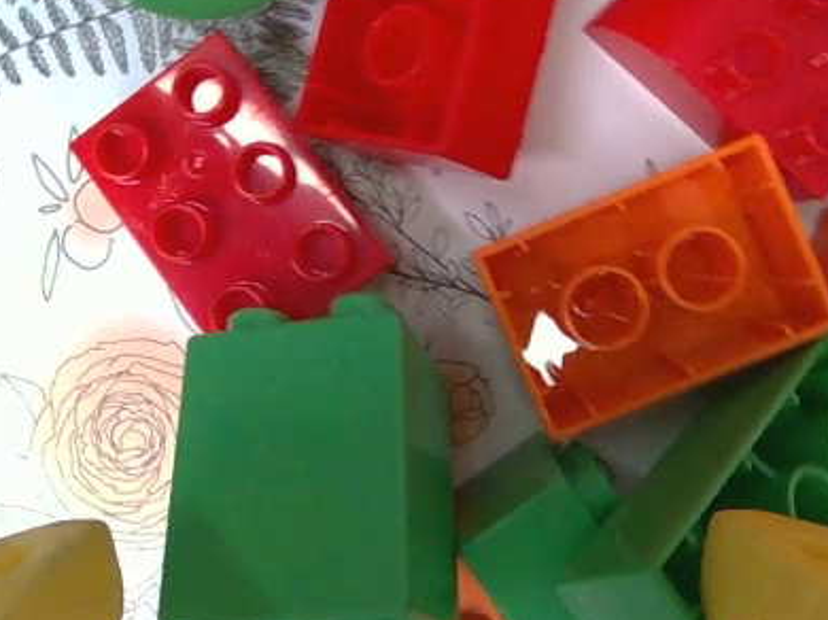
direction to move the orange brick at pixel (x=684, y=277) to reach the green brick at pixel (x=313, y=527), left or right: left
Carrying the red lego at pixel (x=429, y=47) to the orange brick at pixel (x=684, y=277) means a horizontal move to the right in the frame.
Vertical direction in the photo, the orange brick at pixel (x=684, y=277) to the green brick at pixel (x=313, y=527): down.
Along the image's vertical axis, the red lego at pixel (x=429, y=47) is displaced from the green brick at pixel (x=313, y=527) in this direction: up.
